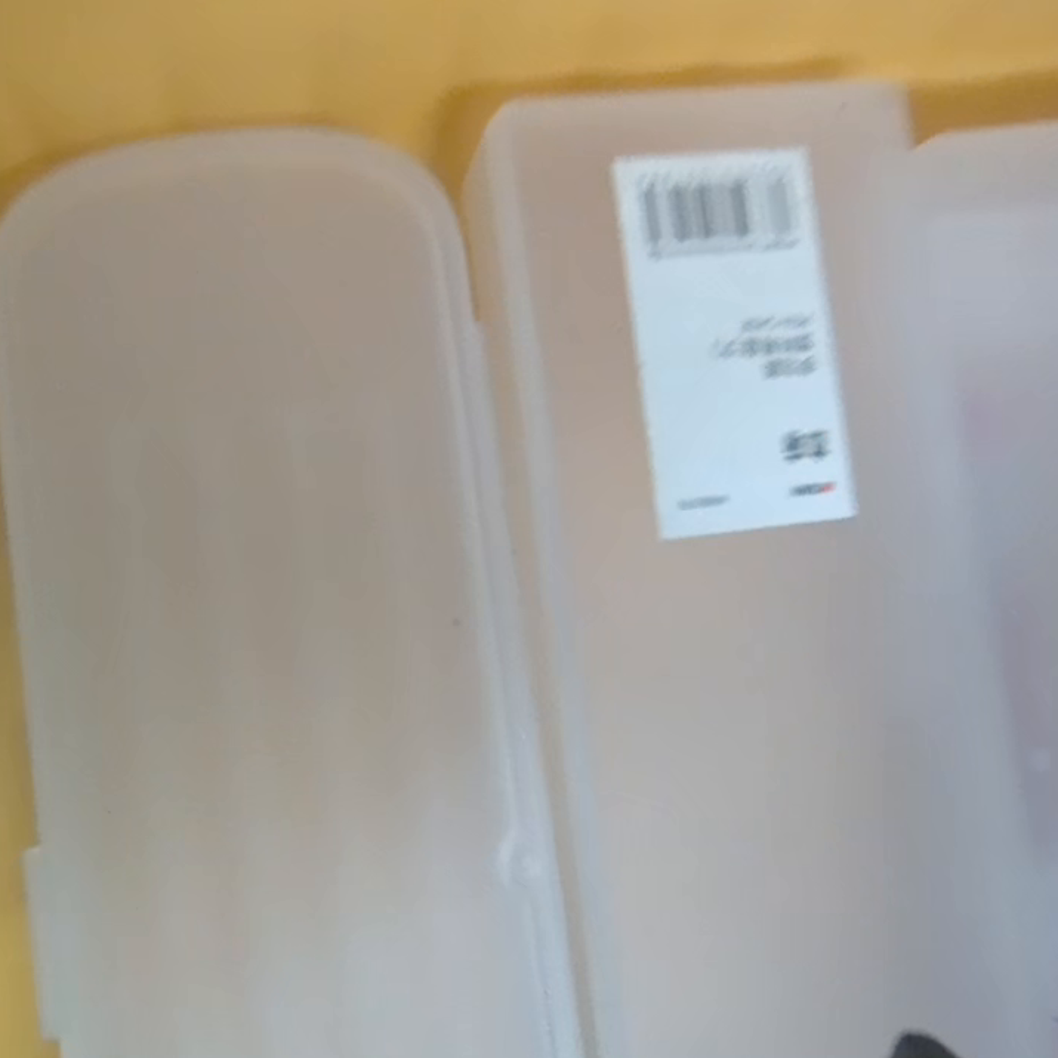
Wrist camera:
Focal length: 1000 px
Please, the length of the barcode sticker near <746, 426>? Use a full sentence. -> The longest measurement of the barcode sticker near <746, 426> is around 5.6cm.
Depth to the barcode sticker near <746, 426>, please. Use a full sentence. -> The range from the camera to the barcode sticker near <746, 426> is 15.5cm.
